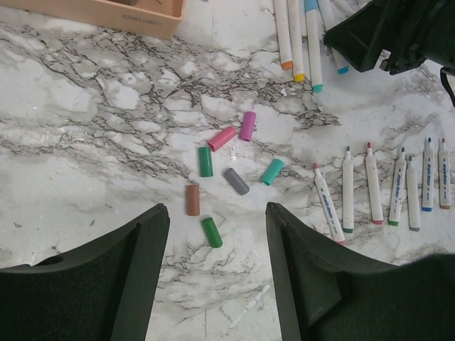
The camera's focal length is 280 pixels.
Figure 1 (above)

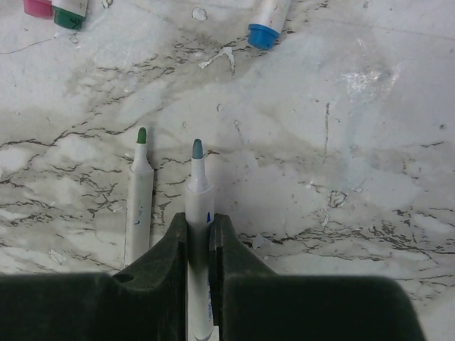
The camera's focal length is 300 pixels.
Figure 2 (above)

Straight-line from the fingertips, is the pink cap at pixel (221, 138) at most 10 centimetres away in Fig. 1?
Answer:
no
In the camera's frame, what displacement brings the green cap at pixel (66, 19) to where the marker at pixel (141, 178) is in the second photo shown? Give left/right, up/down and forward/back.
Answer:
right: 2.8 centimetres / down: 6.8 centimetres / forward: 1.7 centimetres
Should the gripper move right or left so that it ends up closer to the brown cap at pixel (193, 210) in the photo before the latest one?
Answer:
left
